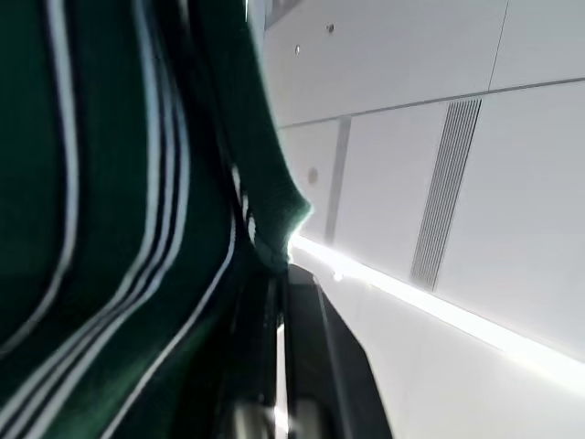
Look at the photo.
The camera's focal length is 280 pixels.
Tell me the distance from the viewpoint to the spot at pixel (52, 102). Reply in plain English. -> It's 7.2 centimetres away.
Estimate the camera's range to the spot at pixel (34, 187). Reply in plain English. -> 7.5 centimetres from the camera.
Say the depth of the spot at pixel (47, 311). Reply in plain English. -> It's about 7.9 centimetres away.
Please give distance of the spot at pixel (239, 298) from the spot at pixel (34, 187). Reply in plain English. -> Looks like 6.3 centimetres.
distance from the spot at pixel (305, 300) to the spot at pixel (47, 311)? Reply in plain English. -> Roughly 7.4 centimetres in a straight line.
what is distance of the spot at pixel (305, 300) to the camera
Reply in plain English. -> Around 7.3 centimetres.
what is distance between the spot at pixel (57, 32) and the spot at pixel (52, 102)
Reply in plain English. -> About 1.7 centimetres.
